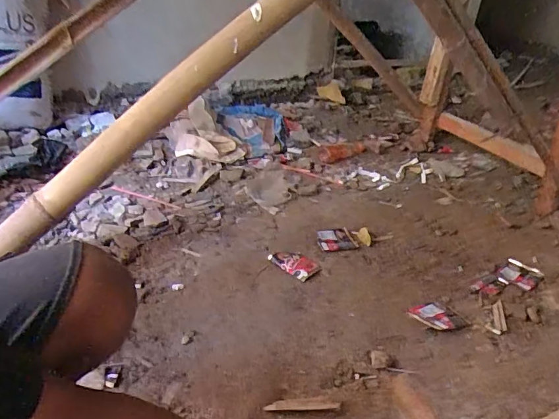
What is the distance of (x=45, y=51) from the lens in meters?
1.04

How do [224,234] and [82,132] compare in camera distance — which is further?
[82,132]

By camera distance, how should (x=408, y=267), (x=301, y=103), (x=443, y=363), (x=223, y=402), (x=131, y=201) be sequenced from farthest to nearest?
(x=301, y=103)
(x=131, y=201)
(x=408, y=267)
(x=443, y=363)
(x=223, y=402)

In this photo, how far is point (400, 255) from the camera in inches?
43.40

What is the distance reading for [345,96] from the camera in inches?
75.37

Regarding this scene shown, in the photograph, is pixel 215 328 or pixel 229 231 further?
pixel 229 231

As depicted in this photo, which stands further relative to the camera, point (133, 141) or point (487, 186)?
point (487, 186)

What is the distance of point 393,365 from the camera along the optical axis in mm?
799

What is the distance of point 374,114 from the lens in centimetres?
192.5

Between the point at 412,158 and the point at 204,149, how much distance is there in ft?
2.52

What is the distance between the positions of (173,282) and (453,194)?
975mm

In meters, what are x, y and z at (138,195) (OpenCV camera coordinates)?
(-0.401, -0.040, 1.238)

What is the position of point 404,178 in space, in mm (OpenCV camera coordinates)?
(428, -107, 1497)

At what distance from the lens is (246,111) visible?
1.73 metres

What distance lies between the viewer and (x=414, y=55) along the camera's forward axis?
2.37 m

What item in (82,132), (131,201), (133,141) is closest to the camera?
(133,141)

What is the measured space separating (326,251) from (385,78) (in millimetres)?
1327

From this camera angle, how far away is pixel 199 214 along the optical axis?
1176 millimetres

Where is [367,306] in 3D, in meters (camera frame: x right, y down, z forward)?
(0.186, 0.204, 0.922)

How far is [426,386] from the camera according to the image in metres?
0.76

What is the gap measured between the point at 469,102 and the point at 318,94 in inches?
33.84

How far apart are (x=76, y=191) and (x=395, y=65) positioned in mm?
2092

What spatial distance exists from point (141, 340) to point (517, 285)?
0.85 meters
